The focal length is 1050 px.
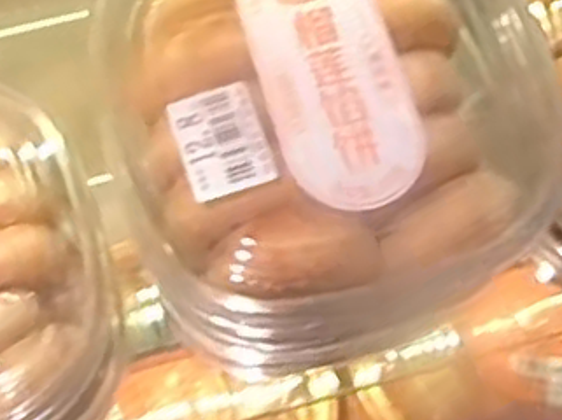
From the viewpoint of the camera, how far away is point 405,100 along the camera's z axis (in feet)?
1.24

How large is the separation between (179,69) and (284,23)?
4.3 centimetres

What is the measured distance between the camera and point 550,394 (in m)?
0.71

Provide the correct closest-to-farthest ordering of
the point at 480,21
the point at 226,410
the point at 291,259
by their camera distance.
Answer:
the point at 291,259
the point at 480,21
the point at 226,410

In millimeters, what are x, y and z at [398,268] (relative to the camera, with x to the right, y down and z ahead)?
(44, 22, 395)

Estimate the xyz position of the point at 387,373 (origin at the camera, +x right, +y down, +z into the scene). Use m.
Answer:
(0.072, 0.111, 0.722)

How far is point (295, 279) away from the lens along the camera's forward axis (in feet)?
1.23

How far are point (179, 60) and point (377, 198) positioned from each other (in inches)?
3.56

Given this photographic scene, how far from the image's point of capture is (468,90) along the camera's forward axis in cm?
41.4

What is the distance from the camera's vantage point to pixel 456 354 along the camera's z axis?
722 mm

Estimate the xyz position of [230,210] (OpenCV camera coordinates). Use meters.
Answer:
(-0.018, 0.000, 0.379)

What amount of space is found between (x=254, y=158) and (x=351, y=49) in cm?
5.5

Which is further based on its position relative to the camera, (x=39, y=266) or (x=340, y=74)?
(x=39, y=266)

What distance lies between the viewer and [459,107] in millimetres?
412

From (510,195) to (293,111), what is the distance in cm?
8.5

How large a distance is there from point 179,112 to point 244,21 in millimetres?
43

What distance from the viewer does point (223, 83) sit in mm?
385

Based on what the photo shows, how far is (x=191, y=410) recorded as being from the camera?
705 millimetres

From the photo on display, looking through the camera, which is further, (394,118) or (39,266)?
(39,266)

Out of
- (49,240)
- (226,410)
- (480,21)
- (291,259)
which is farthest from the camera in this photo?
(226,410)

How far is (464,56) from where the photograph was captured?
41.5 cm
